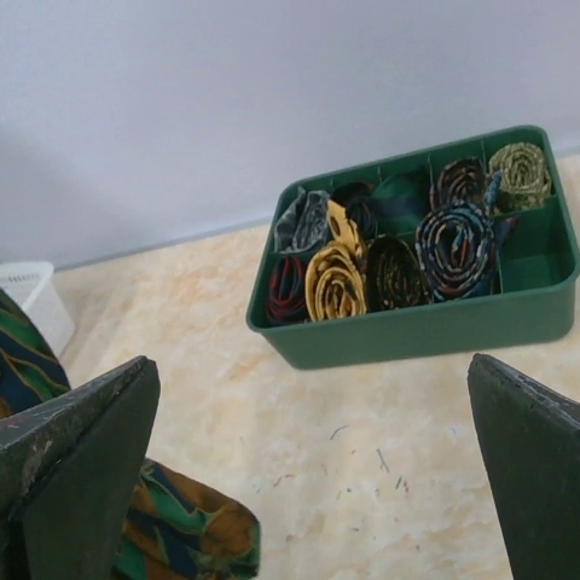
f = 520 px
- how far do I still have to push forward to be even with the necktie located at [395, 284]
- Roughly 0.241 m.
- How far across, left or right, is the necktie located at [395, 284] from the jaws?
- 0.069 m right, roughly.
